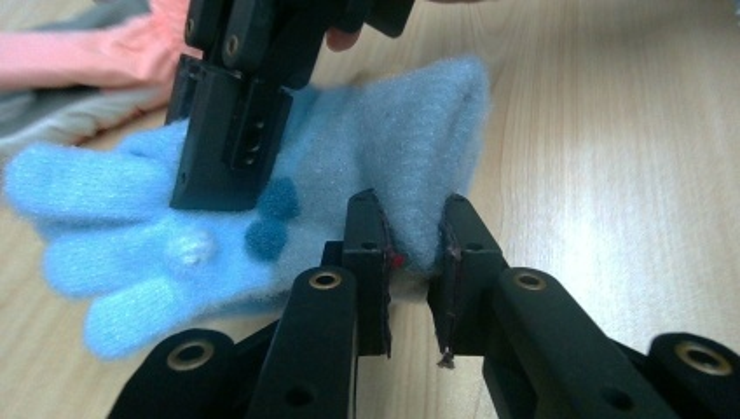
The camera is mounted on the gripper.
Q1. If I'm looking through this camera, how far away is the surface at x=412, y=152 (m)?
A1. 0.089 m, roughly.

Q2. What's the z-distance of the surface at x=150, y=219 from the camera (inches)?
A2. Roughly 4.3 in.

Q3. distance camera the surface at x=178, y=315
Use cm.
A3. I'd estimate 9.1 cm.

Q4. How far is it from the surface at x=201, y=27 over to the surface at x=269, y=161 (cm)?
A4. Around 4.5 cm, point to point.

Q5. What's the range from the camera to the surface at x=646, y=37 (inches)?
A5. Roughly 7.9 in from the viewpoint.

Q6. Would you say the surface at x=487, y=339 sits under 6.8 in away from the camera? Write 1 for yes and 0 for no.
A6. 1

